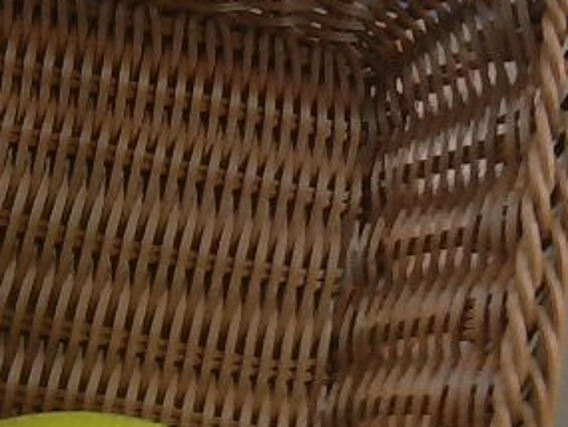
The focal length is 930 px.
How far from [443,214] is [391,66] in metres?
0.054

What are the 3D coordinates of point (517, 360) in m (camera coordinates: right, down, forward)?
(0.054, 0.034, 0.213)

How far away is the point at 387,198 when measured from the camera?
26.9cm

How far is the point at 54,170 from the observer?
0.263 metres

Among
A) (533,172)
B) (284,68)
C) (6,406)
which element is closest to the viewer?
(533,172)

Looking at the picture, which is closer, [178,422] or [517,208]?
[517,208]

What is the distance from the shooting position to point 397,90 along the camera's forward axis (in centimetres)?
27.7

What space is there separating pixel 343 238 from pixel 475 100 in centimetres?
5.4

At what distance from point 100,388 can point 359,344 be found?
0.073 meters

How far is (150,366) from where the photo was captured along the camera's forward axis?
25.6cm

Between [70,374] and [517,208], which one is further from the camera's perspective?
[70,374]

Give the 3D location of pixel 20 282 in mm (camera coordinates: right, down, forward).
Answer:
(-72, 19, 254)

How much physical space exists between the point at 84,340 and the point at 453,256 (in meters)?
0.103

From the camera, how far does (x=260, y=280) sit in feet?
0.867

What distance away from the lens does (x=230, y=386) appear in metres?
0.259

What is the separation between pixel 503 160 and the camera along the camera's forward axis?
240 millimetres

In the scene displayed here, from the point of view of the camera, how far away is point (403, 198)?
0.264 meters

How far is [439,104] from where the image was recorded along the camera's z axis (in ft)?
0.862

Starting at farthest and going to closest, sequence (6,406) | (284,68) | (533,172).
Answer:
1. (284,68)
2. (6,406)
3. (533,172)

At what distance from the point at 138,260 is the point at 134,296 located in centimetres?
1.0

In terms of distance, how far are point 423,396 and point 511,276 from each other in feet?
0.121

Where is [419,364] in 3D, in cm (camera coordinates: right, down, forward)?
(3.5, 3.9, 23.8)

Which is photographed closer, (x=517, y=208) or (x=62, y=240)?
(x=517, y=208)
